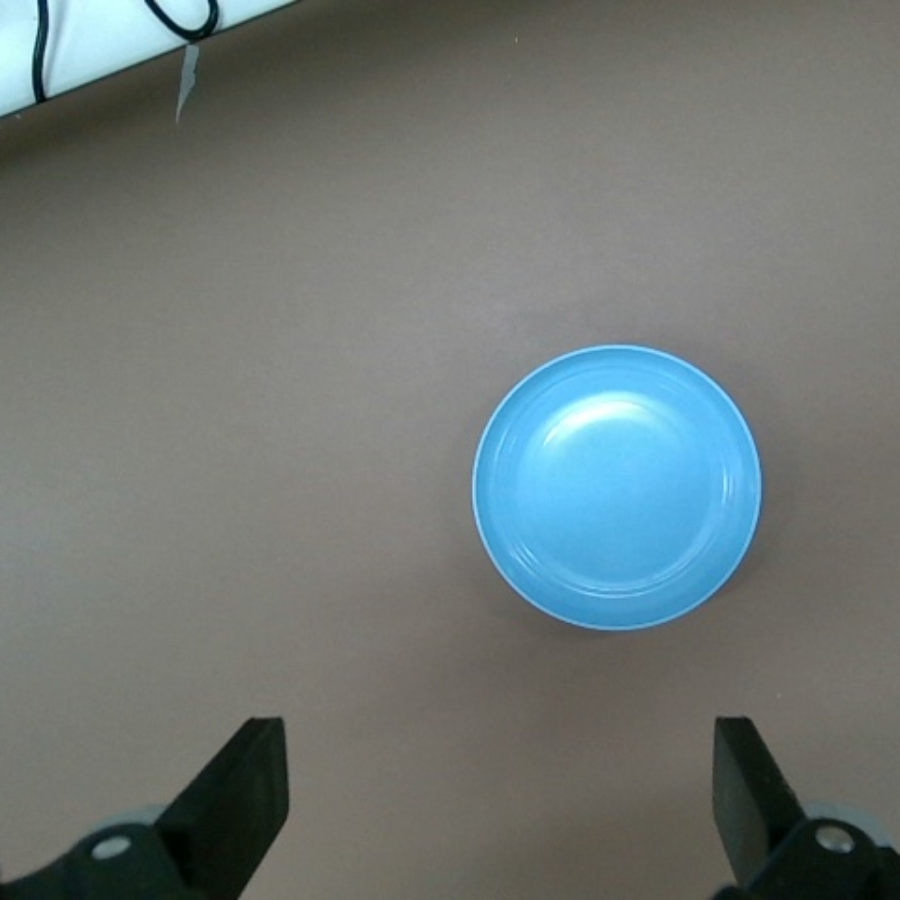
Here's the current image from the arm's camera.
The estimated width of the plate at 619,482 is 19.8 centimeters.
